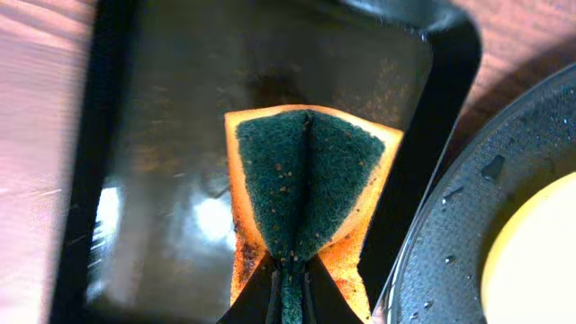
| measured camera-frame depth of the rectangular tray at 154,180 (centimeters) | 19 |
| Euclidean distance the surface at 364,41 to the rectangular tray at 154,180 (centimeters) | 16 |
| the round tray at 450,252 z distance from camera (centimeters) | 22 |
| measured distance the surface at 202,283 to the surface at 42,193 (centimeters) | 12 |
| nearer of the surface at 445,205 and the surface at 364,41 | surface at 364,41 |
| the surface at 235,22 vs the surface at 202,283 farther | surface at 202,283 |
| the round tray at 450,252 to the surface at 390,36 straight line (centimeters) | 16 |
